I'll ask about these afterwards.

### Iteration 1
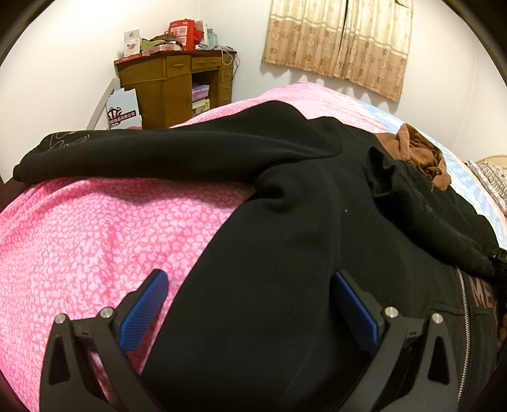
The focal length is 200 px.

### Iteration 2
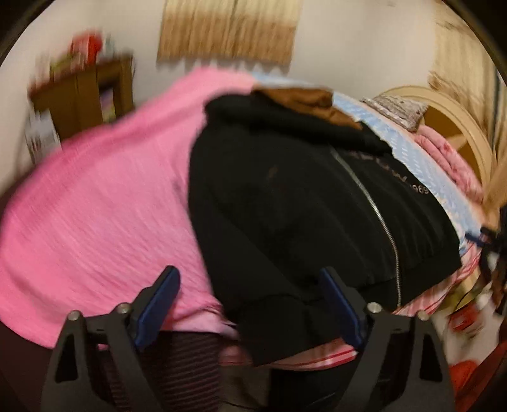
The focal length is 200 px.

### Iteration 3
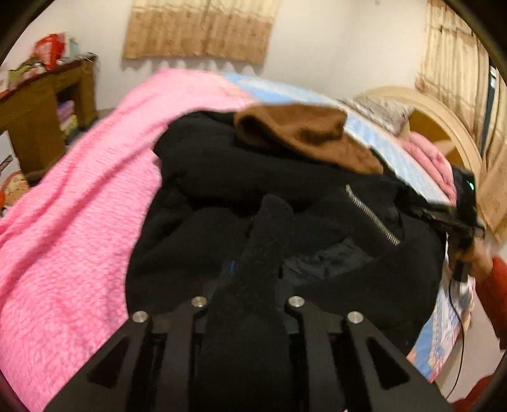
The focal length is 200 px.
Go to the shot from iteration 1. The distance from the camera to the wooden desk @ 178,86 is 1.123 m.
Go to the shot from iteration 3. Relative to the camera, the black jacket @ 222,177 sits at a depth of 0.171 m.
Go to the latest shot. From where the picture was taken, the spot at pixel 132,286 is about 0.110 m away.
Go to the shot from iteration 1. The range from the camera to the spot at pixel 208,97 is 1.681 m.
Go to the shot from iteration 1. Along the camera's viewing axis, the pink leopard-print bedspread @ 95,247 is 0.092 m out.
